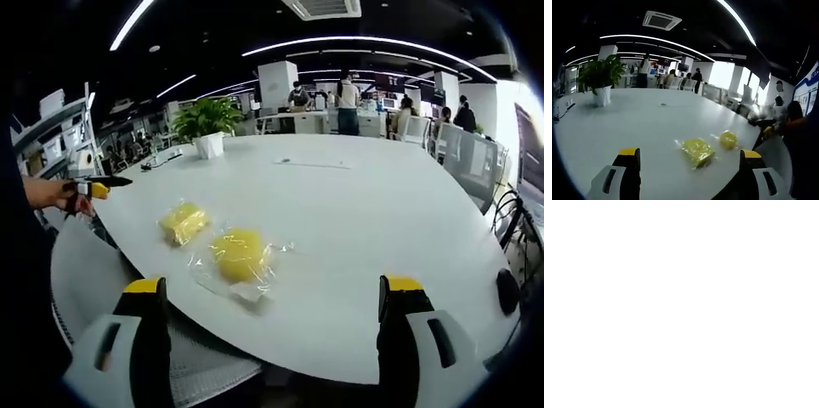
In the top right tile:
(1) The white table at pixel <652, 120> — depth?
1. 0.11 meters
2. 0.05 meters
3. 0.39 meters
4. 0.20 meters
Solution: 3
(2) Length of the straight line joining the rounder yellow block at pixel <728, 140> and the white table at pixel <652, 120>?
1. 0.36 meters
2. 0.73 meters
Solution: 1
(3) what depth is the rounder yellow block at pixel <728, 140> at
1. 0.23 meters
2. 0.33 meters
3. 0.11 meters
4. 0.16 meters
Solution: 2
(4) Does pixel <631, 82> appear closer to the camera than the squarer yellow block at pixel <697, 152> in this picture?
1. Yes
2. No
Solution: 2
